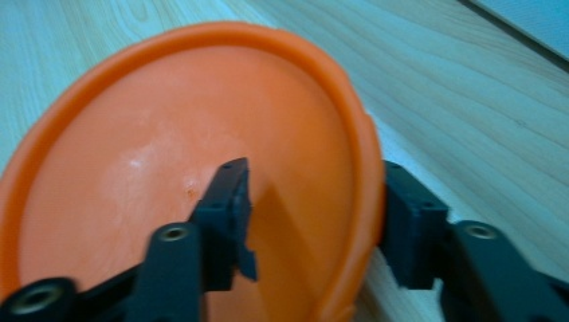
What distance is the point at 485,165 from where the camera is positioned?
0.374ft

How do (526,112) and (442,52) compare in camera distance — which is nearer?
(526,112)

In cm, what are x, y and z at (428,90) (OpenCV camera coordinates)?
(6.7, -3.2, 13.4)

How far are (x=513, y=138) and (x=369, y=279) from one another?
0.083 meters

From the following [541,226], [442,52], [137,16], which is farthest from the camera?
[137,16]

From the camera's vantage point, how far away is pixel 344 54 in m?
0.151

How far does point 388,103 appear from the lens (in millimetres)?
133

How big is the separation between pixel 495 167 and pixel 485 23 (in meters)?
0.082

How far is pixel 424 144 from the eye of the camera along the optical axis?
12.2 cm

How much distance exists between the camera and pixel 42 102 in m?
0.161

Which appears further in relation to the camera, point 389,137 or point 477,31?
point 477,31

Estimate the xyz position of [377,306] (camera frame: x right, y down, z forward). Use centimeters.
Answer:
(3.1, 4.9, 9.7)

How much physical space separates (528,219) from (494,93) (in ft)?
0.187

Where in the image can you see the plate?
(167, 154)

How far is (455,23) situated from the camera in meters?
0.150

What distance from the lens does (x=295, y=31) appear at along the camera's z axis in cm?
16.3

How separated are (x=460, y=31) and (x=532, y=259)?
11.1 centimetres

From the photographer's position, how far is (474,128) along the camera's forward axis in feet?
0.400
